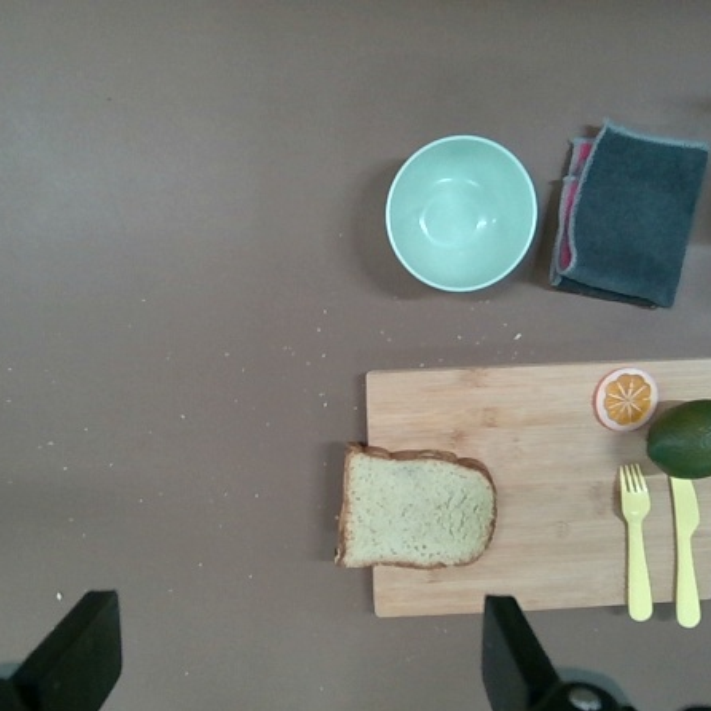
which direction does the cutting board @ <526, 421> have to move sideways to be centered in the pic?

Left

To narrow the gripper's gap from the slice, is a move to the left or to the right needed?

Right

